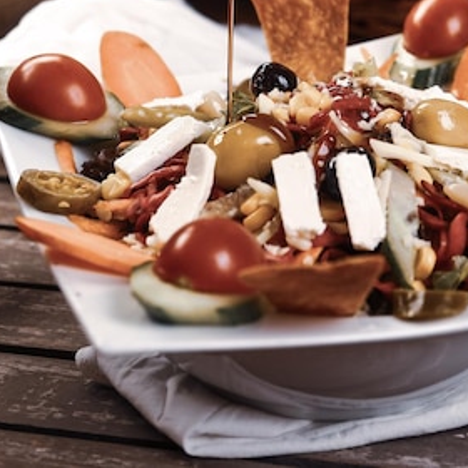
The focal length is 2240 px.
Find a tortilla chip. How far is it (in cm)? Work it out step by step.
Pixel: (316, 284)
Opposite edges: (246, 284), (376, 279)
Span in pixels = sqrt((376 - 246)^2 + (284 - 279)^2) = 130 px
Real span: about 3.7 cm
Depth = focal length * real span / span in pixels = 2240 * 3.7 / 130 = 63.8 cm
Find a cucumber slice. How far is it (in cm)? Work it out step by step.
Pixel: (191, 301)
Opposite edges: (131, 288), (259, 316)
Span in pixels = sqrt((259 - 131)^2 + (316 - 288)^2) = 131 px
Real span: about 3.7 cm
Depth = focal length * real span / span in pixels = 2240 * 3.7 / 131 = 63.3 cm
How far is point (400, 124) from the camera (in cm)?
76.9
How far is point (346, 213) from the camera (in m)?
0.686
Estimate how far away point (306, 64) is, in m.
0.880
